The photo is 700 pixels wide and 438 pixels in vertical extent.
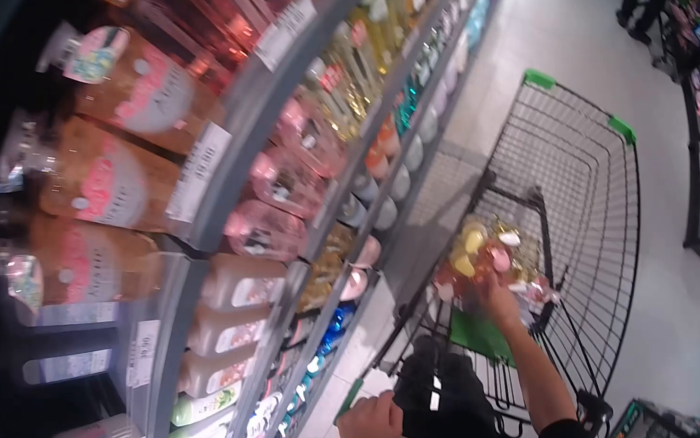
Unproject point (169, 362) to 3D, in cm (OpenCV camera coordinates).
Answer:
(-22.3, 16.7, 27.1)

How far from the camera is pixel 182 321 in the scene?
0.288m

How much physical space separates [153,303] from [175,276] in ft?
0.245

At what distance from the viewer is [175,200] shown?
0.786 feet

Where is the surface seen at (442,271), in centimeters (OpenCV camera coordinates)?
(24.4, 13.7, 73.0)

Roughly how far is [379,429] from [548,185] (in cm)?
83.8

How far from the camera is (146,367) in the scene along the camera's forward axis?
0.841 feet

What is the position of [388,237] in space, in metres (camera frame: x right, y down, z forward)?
(0.155, 0.077, 1.182)

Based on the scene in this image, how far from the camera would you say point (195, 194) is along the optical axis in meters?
0.265

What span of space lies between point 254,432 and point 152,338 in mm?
793

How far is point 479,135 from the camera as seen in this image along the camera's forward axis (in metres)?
1.307

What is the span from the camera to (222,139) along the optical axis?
26.7 cm

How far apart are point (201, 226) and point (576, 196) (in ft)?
3.211

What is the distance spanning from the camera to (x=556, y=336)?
0.627 meters

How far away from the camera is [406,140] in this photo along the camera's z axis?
36.81 inches

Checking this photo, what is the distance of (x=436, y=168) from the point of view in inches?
50.96

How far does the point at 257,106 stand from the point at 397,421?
0.444 meters
